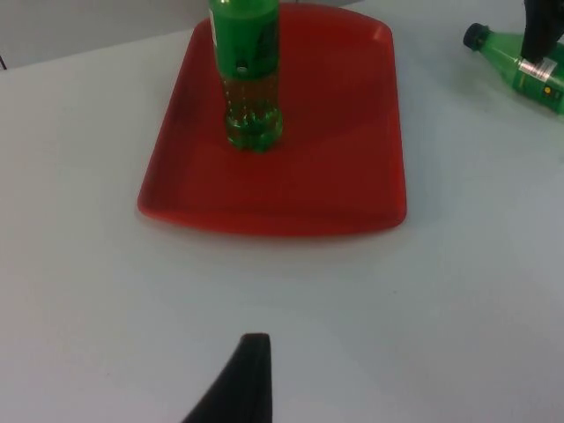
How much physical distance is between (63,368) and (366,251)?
26.9cm

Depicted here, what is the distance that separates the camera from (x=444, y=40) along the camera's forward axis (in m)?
0.71

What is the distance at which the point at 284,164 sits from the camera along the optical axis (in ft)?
1.84

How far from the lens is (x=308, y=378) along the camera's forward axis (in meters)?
0.41

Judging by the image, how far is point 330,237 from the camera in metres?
0.50

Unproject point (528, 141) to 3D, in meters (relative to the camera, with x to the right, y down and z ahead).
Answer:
(0.259, -0.085, 0.582)

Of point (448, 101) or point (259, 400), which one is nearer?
point (259, 400)

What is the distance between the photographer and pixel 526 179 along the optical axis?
21.48 inches

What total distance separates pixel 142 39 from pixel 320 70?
24.3cm

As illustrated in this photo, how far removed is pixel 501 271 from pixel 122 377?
327mm

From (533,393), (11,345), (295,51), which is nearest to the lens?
(533,393)

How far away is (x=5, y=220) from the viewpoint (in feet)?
1.70

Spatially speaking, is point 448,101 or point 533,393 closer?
point 533,393

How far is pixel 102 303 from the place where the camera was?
45.8 centimetres

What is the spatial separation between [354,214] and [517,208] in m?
0.16

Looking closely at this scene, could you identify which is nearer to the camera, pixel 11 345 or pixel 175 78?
pixel 11 345

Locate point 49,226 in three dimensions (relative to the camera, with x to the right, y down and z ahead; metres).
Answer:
(-0.222, 0.004, 0.513)

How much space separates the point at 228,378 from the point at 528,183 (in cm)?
51.9

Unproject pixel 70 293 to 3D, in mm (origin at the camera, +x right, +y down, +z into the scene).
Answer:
(-184, 61, 465)

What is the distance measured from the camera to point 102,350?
43.0cm

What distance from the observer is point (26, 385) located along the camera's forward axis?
41.2 centimetres

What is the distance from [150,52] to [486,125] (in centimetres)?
42.2

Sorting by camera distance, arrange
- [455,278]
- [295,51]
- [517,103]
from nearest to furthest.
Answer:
[455,278] → [517,103] → [295,51]
